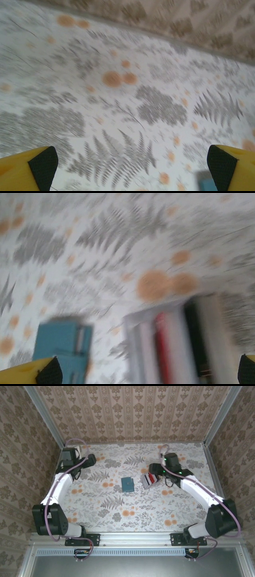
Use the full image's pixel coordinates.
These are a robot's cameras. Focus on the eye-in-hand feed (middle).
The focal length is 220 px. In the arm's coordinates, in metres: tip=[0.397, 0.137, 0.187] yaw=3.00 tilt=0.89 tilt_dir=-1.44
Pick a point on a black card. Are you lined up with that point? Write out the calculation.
Black card: at (195, 342)
Spot straight below the gripper: (187, 370)
Offset right in the image: about 0.010 m
Offset up in the image: about 0.023 m
Image right, in the arm's axes = (cos(yaw), sin(yaw)) = (cos(3.00), sin(3.00)) = (-0.990, 0.141)
Image up, in the arm's axes = (-sin(yaw), cos(yaw)) = (-0.141, -0.990)
Move = offset right * image right + offset up * image up = 0.010 * (-0.990, 0.141) + 0.023 * (-0.141, -0.990) = (-0.013, -0.021) m
Goal = tip + move = (0.397, 0.137) + (-0.013, -0.021) = (0.384, 0.116) m
Length of the move = sqrt((-0.013)^2 + (-0.021)^2) = 0.025 m
Lined up (within 0.02 m)? 0.025 >= 0.02, so no
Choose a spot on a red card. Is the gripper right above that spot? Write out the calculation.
Red card: at (162, 358)
Spot straight below the gripper: (187, 370)
Offset right in the image: about -0.024 m
Offset up in the image: about 0.011 m
Image right, in the arm's axes = (cos(yaw), sin(yaw)) = (cos(3.00), sin(3.00)) = (-0.990, 0.141)
Image up, in the arm's axes = (-sin(yaw), cos(yaw)) = (-0.141, -0.990)
Move = offset right * image right + offset up * image up = -0.024 * (-0.990, 0.141) + 0.011 * (-0.141, -0.990) = (0.022, -0.014) m
Goal = tip + move = (0.397, 0.137) + (0.022, -0.014) = (0.419, 0.123) m
Length of the move = sqrt(0.022^2 + (-0.014)^2) = 0.026 m
Lined up (within 0.02 m)? 0.026 >= 0.02, so no
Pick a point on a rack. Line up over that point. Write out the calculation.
Rack: at (136, 373)
Spot straight below the gripper: (187, 370)
Offset right in the image: about -0.065 m
Offset up in the image: about -0.001 m
Image right, in the arm's axes = (cos(yaw), sin(yaw)) = (cos(3.00), sin(3.00)) = (-0.990, 0.141)
Image up, in the arm's axes = (-sin(yaw), cos(yaw)) = (-0.141, -0.990)
Move = offset right * image right + offset up * image up = -0.065 * (-0.990, 0.141) + (-0.001) * (-0.141, -0.990) = (0.064, -0.008) m
Goal = tip + move = (0.397, 0.137) + (0.064, -0.008) = (0.461, 0.129) m
Length of the move = sqrt(0.064^2 + (-0.008)^2) = 0.064 m
Lined up already (within 0.02 m)? 0.064 >= 0.02, so no
